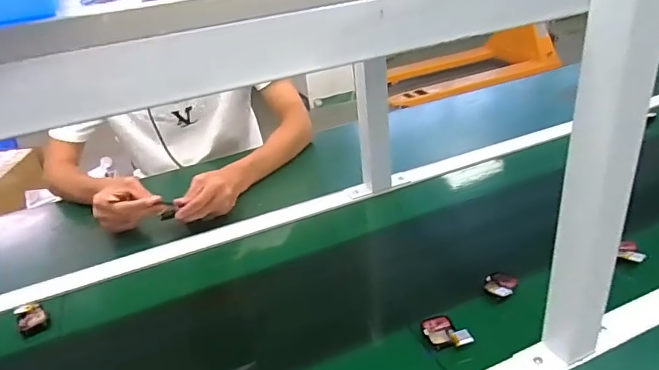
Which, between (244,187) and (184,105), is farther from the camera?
(184,105)

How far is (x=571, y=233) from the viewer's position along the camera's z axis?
1.537 feet

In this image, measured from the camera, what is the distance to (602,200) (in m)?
0.433

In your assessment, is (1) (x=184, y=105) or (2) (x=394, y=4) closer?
(2) (x=394, y=4)

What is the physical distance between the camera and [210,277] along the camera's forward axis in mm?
834

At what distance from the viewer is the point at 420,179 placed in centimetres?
89.1

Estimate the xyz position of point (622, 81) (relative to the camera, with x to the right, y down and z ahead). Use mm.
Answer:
(226, -80, 385)

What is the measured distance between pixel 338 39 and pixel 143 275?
1.923ft

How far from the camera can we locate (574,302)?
493mm

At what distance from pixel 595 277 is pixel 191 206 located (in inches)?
23.01

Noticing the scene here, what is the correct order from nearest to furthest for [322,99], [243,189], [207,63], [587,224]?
[207,63] < [587,224] < [243,189] < [322,99]

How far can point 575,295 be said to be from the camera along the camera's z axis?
48.9 centimetres

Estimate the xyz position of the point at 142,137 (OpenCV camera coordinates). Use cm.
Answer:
(-38.6, -9.8, 102.8)

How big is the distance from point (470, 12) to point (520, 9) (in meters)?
0.044

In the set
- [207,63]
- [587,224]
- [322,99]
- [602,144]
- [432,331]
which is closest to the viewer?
[207,63]

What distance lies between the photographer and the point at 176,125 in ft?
3.426

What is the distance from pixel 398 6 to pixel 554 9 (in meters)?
0.141

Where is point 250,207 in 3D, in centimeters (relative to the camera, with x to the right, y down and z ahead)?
(-13.9, 3.9, 88.5)

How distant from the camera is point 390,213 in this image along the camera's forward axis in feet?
2.980

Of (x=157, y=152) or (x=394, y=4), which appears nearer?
(x=394, y=4)

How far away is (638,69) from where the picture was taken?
38.2 centimetres

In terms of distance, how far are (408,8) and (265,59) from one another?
0.329 ft

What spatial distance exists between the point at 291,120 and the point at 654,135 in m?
1.420
